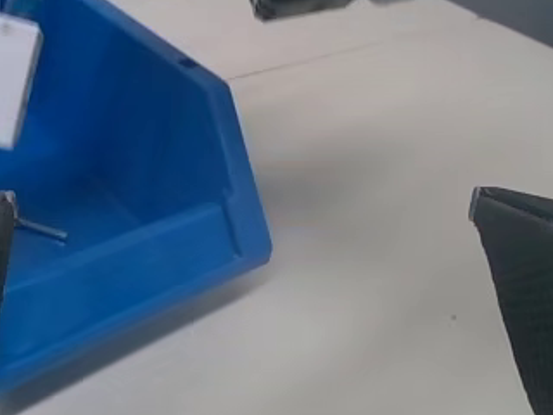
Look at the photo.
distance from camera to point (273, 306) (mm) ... 273
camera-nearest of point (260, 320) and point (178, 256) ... point (178, 256)
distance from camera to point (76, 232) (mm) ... 273
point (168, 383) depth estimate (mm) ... 234
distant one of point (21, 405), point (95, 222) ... point (95, 222)
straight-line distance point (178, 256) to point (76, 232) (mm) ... 66
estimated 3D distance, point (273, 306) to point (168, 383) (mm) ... 57
